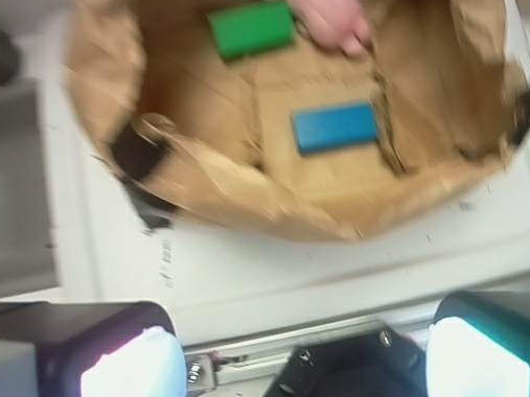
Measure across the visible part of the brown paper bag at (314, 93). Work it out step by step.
Physical size ≈ 22.7 cm
Edge pixels: (70, 93), (528, 93)
Size in the image = 528 - 70 = 458 px
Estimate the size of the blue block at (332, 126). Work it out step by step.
Physical size ≈ 6.3 cm
Edge pixels: (295, 133), (375, 120)
Size in the image = sqrt((375 - 295)^2 + (133 - 120)^2) = 81 px
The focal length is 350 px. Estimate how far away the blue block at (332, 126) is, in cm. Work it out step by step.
Depth = focal length * physical size / size in the image = 350 * 6.3 / 81 = 27.2 cm
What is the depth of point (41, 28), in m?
0.286
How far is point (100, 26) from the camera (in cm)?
17.4
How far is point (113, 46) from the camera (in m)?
0.177
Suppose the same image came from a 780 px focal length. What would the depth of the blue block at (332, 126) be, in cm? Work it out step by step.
Depth = focal length * physical size / size in the image = 780 * 6.3 / 81 = 60.7 cm
